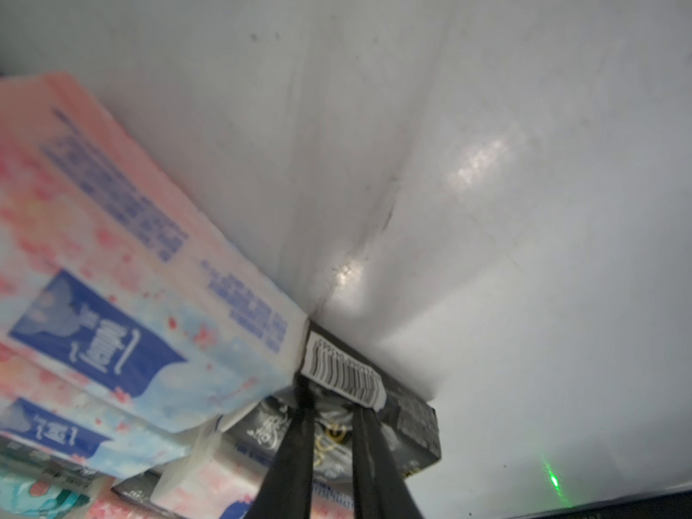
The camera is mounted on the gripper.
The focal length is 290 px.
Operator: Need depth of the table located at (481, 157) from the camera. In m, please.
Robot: ~0.063 meters
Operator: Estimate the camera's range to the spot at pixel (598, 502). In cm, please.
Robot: ~15.6 centimeters
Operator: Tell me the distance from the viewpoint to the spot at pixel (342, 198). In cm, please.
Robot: ~7.0 centimeters
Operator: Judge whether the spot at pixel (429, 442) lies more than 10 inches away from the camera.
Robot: No
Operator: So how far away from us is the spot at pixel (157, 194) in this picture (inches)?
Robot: ~2.3 inches
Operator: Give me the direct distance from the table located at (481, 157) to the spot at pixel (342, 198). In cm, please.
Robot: ~3.1 centimeters
